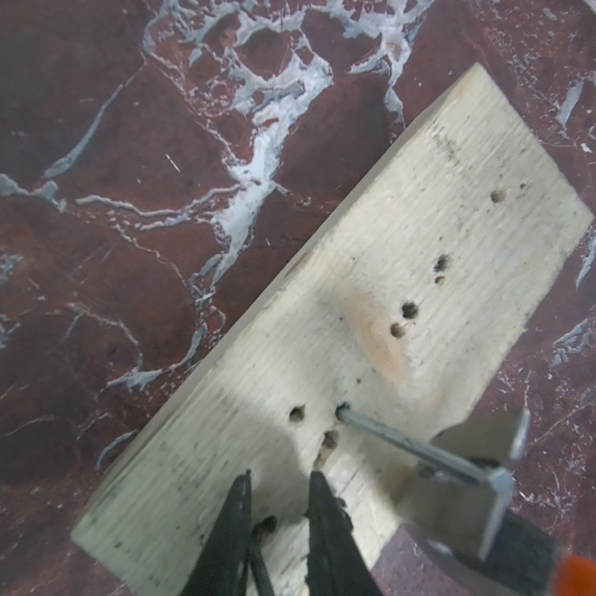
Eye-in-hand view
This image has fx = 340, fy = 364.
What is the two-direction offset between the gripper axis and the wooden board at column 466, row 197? 0.069 m right and 0.063 m up
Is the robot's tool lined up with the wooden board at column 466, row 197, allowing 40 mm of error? no
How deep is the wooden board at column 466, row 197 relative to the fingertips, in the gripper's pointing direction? ~0.063 m
